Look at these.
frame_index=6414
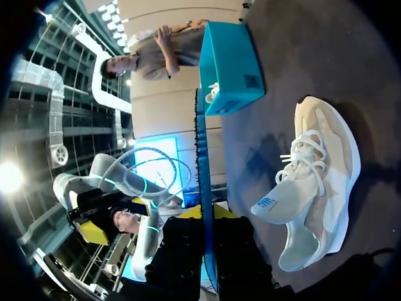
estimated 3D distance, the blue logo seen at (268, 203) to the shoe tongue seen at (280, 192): 2 centimetres
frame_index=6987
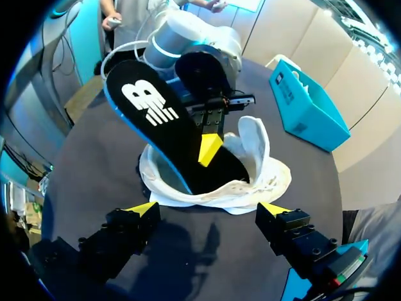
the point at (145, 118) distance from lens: 10 centimetres
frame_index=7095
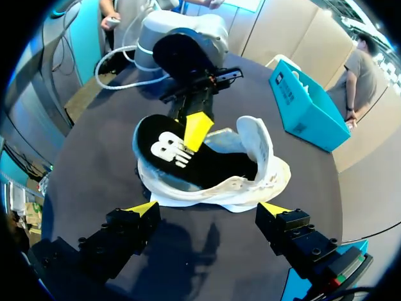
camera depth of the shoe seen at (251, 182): 16 centimetres
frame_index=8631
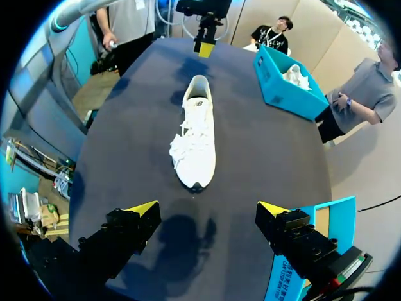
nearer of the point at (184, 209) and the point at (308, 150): the point at (184, 209)
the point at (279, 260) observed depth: 23 centimetres
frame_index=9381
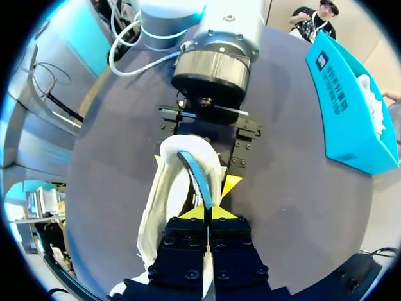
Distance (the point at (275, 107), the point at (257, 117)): 5 centimetres
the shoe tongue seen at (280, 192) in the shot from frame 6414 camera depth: 13 centimetres
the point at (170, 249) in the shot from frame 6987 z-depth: 18 centimetres
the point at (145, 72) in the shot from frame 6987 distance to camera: 10 centimetres
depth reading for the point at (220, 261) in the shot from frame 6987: 18 centimetres
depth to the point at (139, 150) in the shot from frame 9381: 24 centimetres
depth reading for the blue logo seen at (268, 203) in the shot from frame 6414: 13 centimetres
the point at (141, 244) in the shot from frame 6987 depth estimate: 7 centimetres
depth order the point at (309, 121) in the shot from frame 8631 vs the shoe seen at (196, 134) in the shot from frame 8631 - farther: the point at (309, 121) in the shot from frame 8631
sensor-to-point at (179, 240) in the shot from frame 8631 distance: 27 centimetres
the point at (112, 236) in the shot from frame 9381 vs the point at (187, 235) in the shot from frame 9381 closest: the point at (187, 235) in the shot from frame 9381
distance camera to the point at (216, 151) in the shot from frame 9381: 22 centimetres
